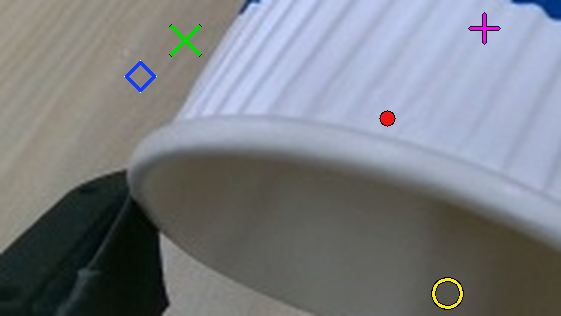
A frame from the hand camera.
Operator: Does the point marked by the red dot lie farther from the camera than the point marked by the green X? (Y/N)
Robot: N
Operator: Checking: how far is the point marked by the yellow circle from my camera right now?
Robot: approx. 106 mm
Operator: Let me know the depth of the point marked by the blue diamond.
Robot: approx. 256 mm
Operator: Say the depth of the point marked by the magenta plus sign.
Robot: approx. 64 mm
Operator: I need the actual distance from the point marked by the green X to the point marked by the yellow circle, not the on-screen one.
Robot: approx. 186 mm
